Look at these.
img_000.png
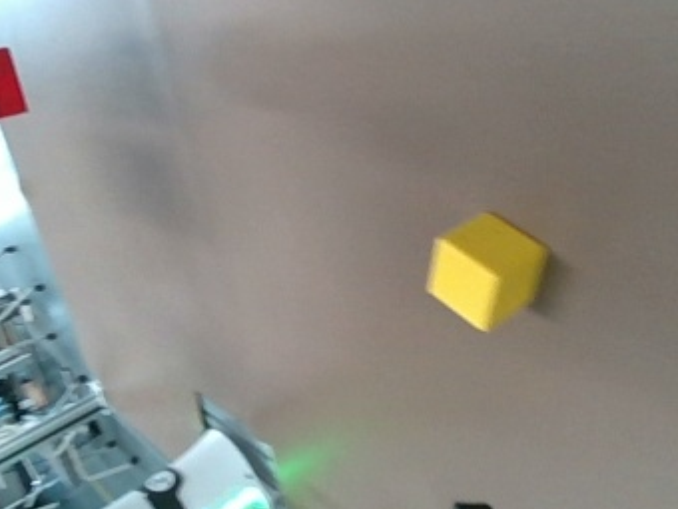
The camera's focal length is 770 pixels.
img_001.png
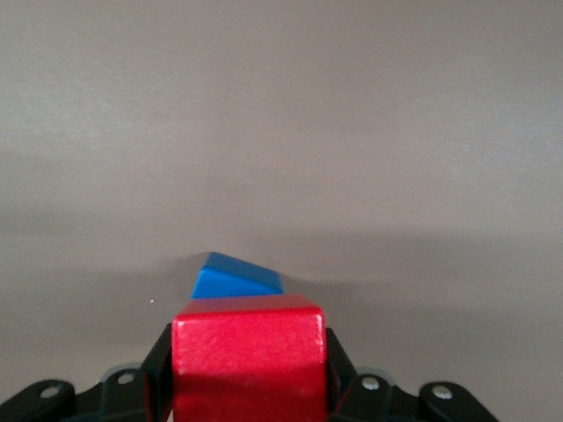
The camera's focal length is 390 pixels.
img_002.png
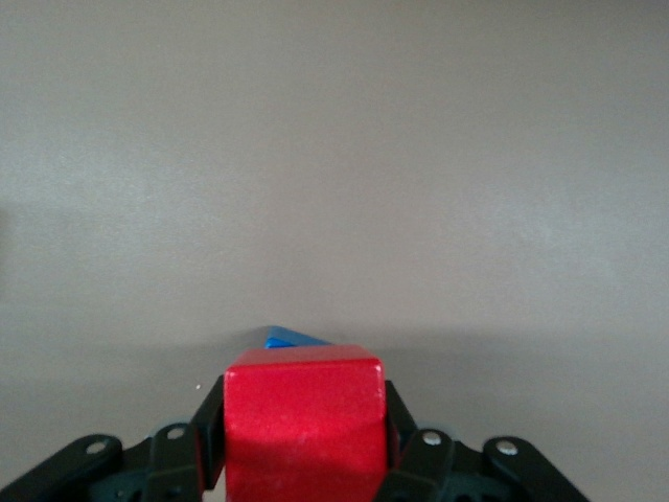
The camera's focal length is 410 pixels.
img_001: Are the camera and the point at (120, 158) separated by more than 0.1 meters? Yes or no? Yes
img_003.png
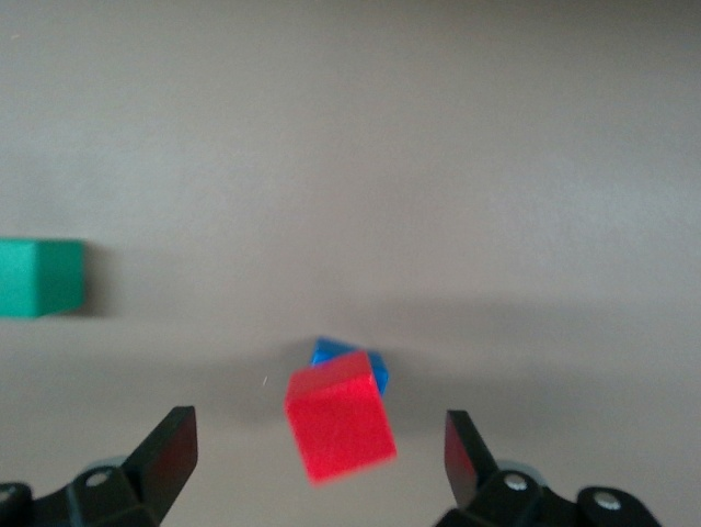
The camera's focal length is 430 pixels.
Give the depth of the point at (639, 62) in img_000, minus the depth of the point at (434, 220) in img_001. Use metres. 0.132
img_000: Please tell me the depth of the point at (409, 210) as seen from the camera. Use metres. 0.590
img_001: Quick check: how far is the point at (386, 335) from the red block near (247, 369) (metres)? 0.171
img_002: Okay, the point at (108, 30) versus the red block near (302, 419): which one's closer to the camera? red block near (302, 419)
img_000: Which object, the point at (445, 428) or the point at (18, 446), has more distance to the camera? point at (18, 446)
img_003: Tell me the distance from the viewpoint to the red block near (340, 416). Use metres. 0.218
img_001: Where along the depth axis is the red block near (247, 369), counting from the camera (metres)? 0.130
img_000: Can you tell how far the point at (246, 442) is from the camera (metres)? 1.060
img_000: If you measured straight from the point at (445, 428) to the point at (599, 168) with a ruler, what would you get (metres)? 0.305
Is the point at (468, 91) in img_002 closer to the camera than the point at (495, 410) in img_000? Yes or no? Yes
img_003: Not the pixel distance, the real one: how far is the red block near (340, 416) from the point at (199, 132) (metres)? 0.220
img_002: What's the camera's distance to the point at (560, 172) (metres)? 0.253
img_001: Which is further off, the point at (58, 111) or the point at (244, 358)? point at (58, 111)
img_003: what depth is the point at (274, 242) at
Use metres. 0.311
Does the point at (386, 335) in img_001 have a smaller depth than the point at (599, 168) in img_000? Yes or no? Yes
